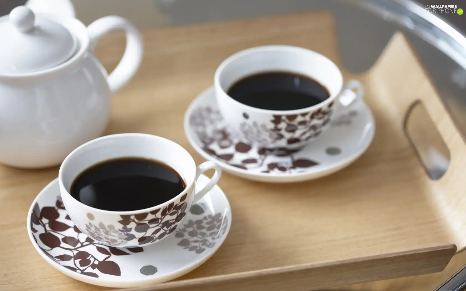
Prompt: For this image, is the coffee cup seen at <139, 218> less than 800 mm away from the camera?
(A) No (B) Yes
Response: (B) Yes

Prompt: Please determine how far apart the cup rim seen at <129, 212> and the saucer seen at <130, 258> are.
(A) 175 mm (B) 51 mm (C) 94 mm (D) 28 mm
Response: (B) 51 mm

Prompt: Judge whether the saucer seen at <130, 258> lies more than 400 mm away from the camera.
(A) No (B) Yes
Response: (B) Yes

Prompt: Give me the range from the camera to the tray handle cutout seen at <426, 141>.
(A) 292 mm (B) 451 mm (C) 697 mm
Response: (C) 697 mm

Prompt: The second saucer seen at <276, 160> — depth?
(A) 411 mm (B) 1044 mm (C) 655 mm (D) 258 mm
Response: (C) 655 mm

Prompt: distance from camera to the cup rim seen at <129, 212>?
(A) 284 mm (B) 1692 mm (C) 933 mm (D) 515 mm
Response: (D) 515 mm

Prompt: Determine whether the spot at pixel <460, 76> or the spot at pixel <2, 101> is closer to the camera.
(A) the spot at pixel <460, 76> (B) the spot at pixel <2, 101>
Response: (B) the spot at pixel <2, 101>

